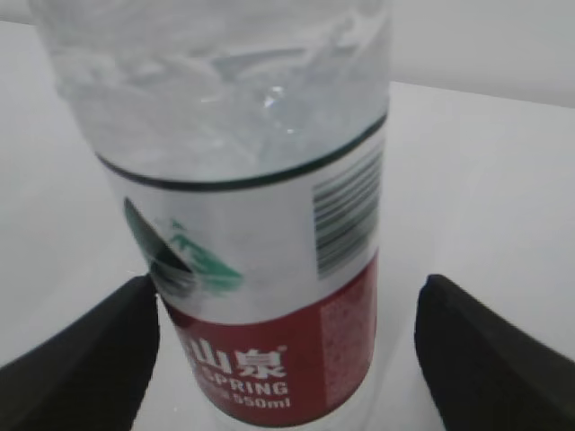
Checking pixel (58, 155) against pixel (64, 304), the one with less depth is pixel (64, 304).
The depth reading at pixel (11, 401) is 0.06 metres.
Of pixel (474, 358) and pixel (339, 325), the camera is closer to pixel (474, 358).
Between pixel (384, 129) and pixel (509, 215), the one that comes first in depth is pixel (509, 215).
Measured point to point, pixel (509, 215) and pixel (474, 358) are 0.17 metres apart.
